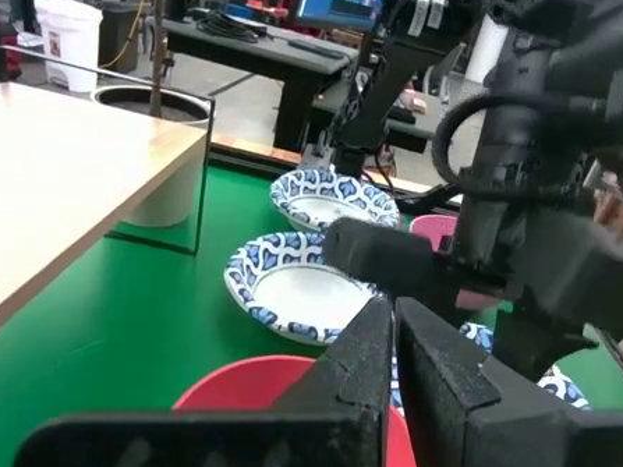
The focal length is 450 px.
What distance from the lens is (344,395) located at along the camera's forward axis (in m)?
0.06

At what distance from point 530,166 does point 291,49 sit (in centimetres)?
106.7

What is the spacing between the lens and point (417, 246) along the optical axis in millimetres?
208

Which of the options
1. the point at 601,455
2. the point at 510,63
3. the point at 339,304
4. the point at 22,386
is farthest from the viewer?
the point at 339,304

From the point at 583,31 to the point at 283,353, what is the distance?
13.23 inches

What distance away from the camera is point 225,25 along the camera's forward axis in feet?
3.88

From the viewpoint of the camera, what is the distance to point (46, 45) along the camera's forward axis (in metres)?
3.58

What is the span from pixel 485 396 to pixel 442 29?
1.553 feet

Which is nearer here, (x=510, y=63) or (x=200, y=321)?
(x=510, y=63)

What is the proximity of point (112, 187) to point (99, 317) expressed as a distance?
15.6 cm

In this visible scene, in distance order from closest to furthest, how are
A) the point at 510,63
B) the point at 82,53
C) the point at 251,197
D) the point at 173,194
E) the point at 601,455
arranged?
the point at 601,455
the point at 510,63
the point at 173,194
the point at 251,197
the point at 82,53

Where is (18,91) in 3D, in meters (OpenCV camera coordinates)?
(-0.264, -0.129, 0.432)

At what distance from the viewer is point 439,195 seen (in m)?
0.75

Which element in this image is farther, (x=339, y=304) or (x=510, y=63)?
(x=339, y=304)

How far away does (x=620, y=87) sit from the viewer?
15.2cm

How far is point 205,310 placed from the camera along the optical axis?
1.468ft

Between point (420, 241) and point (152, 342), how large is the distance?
0.921 feet

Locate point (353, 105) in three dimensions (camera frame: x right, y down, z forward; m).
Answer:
(0.063, -0.190, 0.669)

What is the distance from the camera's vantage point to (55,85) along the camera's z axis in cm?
364.0

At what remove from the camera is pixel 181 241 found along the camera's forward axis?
0.54 meters

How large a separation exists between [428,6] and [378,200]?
292 mm

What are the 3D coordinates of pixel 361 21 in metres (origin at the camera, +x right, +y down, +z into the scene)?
(0.125, -0.525, 1.112)

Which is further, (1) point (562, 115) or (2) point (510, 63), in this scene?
(2) point (510, 63)
